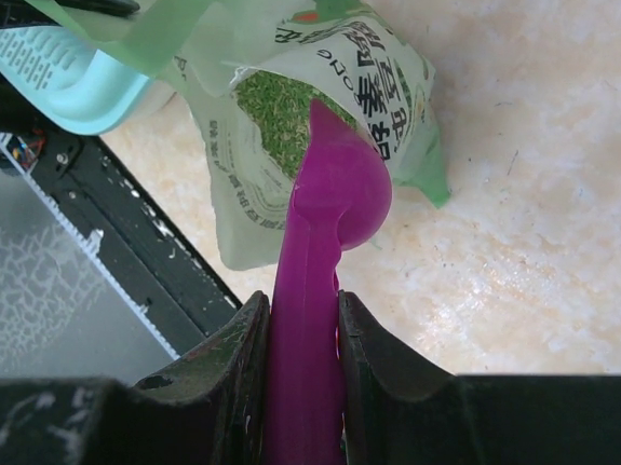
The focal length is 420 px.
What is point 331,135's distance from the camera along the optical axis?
19.7 centimetres

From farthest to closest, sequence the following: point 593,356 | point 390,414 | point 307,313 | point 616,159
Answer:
point 593,356 > point 616,159 > point 307,313 > point 390,414

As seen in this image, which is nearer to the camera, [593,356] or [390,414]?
[390,414]

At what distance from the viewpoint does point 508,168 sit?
40.3cm

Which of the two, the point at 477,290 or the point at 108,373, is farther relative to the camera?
the point at 108,373

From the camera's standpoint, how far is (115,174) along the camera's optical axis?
561mm

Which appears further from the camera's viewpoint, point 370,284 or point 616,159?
point 370,284

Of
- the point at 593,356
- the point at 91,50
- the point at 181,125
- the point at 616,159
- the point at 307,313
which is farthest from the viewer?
the point at 181,125

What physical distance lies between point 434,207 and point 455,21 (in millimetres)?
179

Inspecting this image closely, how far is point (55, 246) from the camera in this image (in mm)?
610

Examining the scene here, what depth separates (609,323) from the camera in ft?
1.284

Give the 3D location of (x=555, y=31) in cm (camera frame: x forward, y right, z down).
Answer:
(37.4, 21.9, -18.0)

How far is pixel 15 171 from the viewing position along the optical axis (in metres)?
0.618

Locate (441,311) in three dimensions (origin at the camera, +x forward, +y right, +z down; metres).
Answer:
(0.444, 0.139, 0.084)

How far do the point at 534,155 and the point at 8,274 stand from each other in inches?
28.92

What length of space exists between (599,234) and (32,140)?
2.284ft

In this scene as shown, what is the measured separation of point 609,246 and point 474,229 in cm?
12.0

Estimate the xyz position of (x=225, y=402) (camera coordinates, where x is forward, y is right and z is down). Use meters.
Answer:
(0.065, -0.013, 0.026)

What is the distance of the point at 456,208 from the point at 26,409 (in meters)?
0.429

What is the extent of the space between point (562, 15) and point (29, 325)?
2.583 feet

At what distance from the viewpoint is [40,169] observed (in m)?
0.598

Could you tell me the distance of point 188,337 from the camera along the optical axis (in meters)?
0.554

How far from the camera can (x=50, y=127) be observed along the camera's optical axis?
0.577 meters
